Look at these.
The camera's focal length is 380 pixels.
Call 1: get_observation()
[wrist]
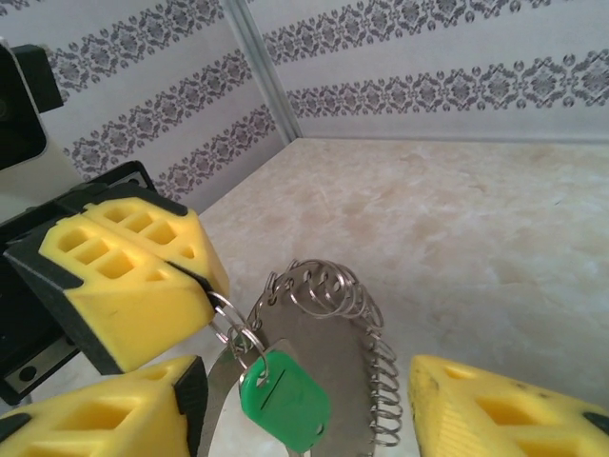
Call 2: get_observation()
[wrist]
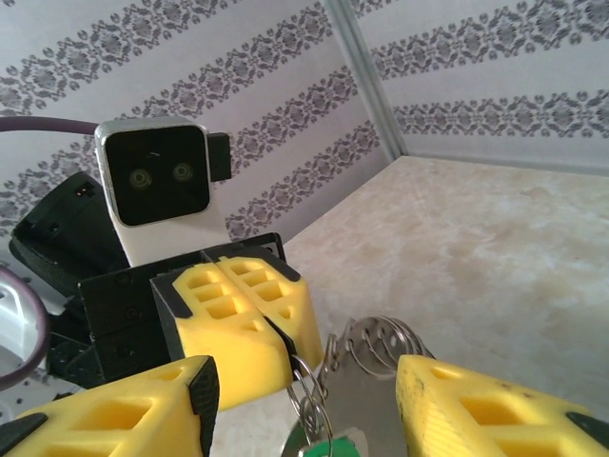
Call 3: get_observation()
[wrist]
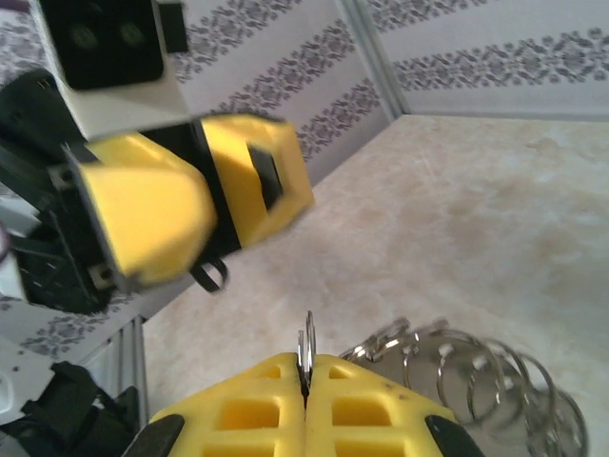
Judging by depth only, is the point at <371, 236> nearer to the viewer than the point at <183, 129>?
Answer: No
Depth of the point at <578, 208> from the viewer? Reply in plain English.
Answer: About 399 millimetres from the camera.
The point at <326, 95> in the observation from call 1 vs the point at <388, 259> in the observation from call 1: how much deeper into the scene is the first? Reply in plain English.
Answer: It's 346 millimetres farther away.
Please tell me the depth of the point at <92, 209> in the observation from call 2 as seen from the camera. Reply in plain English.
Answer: I'd say 222 millimetres.
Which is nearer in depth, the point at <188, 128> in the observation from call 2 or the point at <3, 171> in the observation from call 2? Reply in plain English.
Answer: The point at <188, 128> in the observation from call 2 is closer.
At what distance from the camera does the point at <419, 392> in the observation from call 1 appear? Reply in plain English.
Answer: Around 86 millimetres.
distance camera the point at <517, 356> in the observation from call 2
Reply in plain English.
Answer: That's 364 millimetres.
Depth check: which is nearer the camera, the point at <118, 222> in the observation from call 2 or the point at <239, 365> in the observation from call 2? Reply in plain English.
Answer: The nearer one is the point at <239, 365> in the observation from call 2.
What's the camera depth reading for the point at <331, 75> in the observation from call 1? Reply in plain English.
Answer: It's 765 millimetres away.
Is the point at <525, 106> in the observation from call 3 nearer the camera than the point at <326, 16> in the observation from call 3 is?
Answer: Yes
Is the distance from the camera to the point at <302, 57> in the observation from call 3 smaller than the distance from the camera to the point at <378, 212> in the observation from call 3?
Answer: No
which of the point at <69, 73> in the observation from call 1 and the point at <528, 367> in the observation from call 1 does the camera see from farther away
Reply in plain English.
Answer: the point at <69, 73> in the observation from call 1
